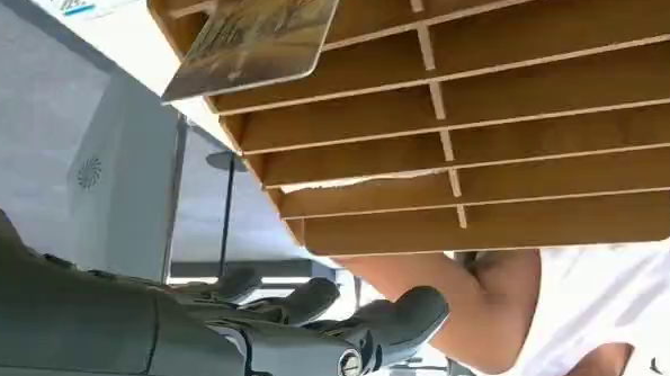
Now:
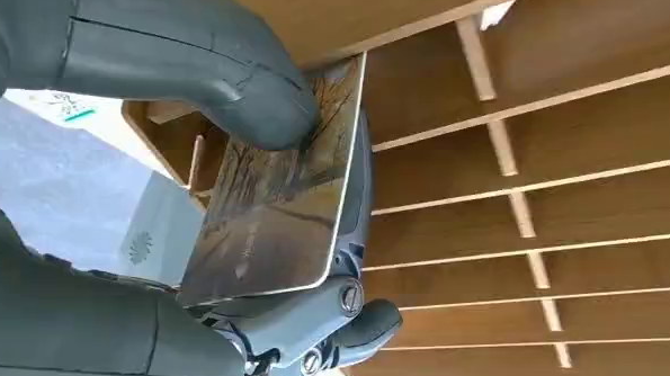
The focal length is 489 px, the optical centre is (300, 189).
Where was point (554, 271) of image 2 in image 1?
[457, 147]
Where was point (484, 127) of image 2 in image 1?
[414, 32]
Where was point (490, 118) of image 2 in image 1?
[419, 24]
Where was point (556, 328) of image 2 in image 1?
[457, 194]
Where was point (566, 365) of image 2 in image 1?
[463, 225]
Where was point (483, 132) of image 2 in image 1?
[413, 36]
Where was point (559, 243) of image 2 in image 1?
[465, 122]
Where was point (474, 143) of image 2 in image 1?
[408, 46]
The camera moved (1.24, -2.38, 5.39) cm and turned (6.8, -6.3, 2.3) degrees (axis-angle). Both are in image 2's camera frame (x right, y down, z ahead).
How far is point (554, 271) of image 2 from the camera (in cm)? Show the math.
Same point in image 1: (457, 147)
Lens distortion: small
Corrected for the turn = (457, 147) rotated by (-6.8, 6.3, -2.3) degrees = (517, 197)
Shift in y = 197 - 271 = -74 px
Pixels from centre = 197 - 189 = 8 px
Depth = (focal length · move down - pixels from centre · move ahead) / shift = (489 · (-2.38) - 8 · 5.39) / (-74) = (-1163.82 - 43.12) / (-74) = -1206.94 / (-74) = 16.3 cm
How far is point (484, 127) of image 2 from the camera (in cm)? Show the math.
Same point in image 1: (414, 32)
Lens distortion: small
Corrected for the turn = (414, 32) rotated by (-6.8, 6.3, -2.3) degrees = (463, 85)
Shift in y = 85 - 127 = -42 px
Pixels from centre = 85 - 189 = -104 px
Depth = (focal length · move down - pixels from centre · move ahead) / shift = (489 · (-2.38) - (-104) · 5.39) / (-42) = (-1163.82 - (-560.56)) / (-42) = -603.26 / (-42) = 14.4 cm
